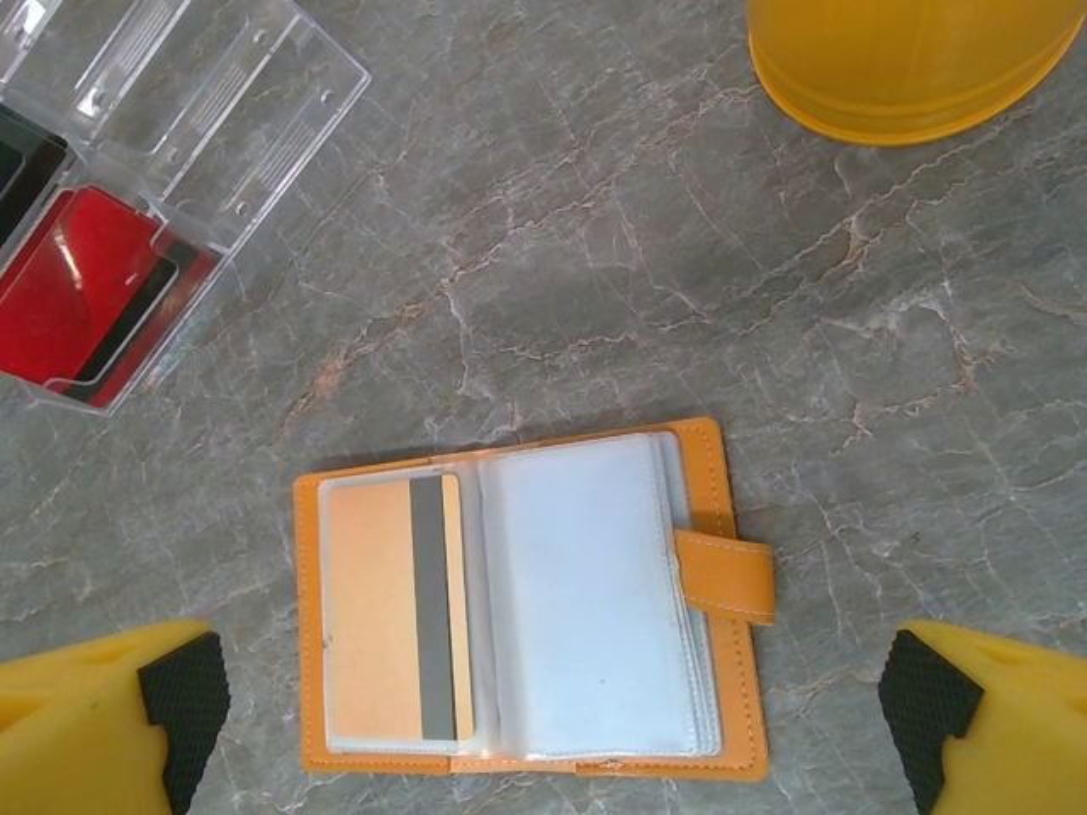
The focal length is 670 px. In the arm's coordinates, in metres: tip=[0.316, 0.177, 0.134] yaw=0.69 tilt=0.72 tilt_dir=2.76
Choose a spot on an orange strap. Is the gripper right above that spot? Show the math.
Orange strap: at (726, 573)
Going straight down, the gripper lands at: (697, 580)
Offset right in the picture ≈ 0.008 m
Offset up in the picture ≈ 0.002 m
Picture right, in the arm's axes = (cos(yaw), sin(yaw)) = (cos(0.69), sin(0.69)) = (0.771, 0.637)
Picture up, in the arm's axes = (-sin(yaw), cos(yaw)) = (-0.637, 0.771)
Move = offset right × picture right + offset up × picture up = 0.008 × (0.771, 0.637) + 0.002 × (-0.637, 0.771) = (0.005, 0.007) m
Goal = tip + move = (0.316, 0.177) + (0.005, 0.007) = (0.321, 0.184) m
Length of the move = √(0.005² + 0.007²) = 0.009 m
Lined up (within 0.02 m)? 0.009 < 0.02, so yes
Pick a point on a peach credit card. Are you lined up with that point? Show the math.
Peach credit card: at (398, 669)
Going straight down, the gripper lands at: (697, 580)
Offset right in the picture ≈ -0.103 m
Offset up in the picture ≈ -0.033 m
Picture right, in the arm's axes = (cos(yaw), sin(yaw)) = (cos(0.69), sin(0.69)) = (0.771, 0.637)
Picture up, in the arm's axes = (-sin(yaw), cos(yaw)) = (-0.637, 0.771)
Move = offset right × picture right + offset up × picture up = -0.103 × (0.771, 0.637) + (-0.033) × (-0.637, 0.771) = (-0.058, -0.091) m
Goal = tip + move = (0.316, 0.177) + (-0.058, -0.091) = (0.258, 0.086) m
Length of the move = √((-0.058)² + (-0.091)²) = 0.108 m
Lined up (within 0.02 m)? 0.108 ≥ 0.02, so no
